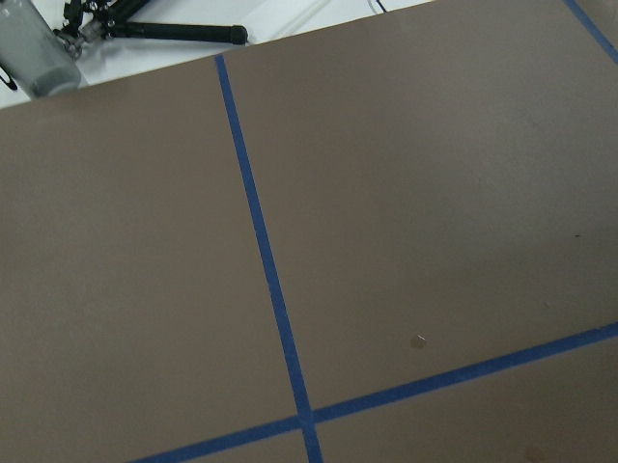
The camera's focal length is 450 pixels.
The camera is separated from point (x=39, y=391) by 356 millimeters.
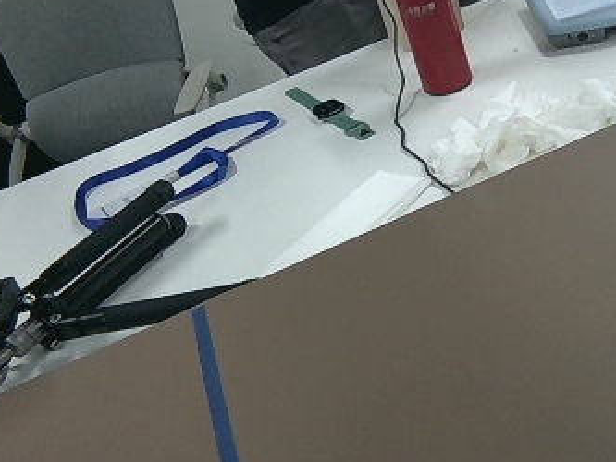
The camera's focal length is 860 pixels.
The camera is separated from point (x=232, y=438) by 490 millimeters.
